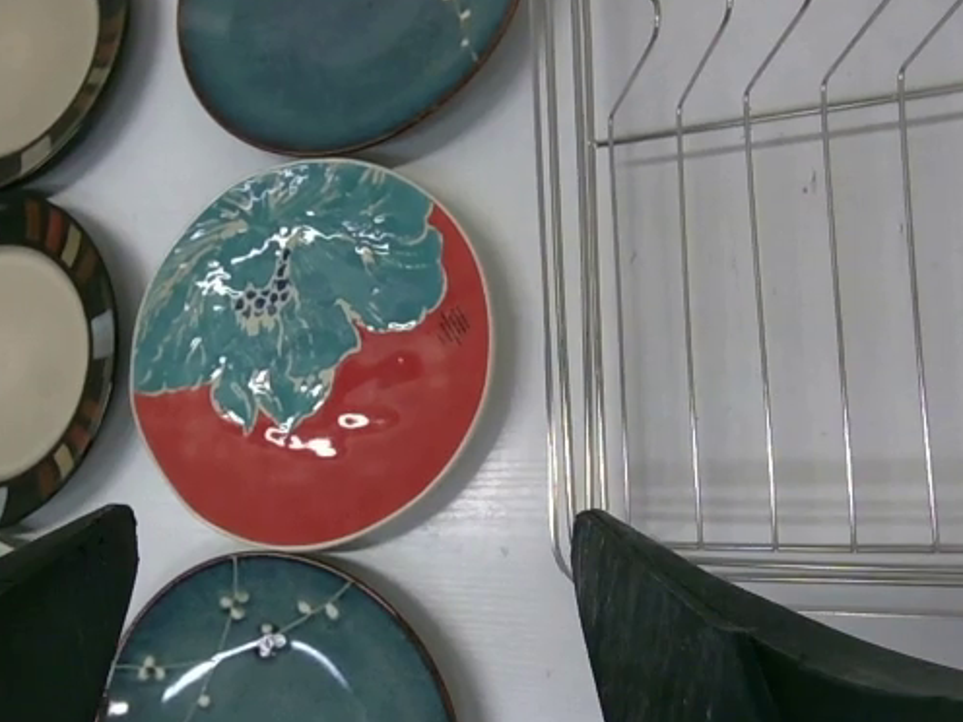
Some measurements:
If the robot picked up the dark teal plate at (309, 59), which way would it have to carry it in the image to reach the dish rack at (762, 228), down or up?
down
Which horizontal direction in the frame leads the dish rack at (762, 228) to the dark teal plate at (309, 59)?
left
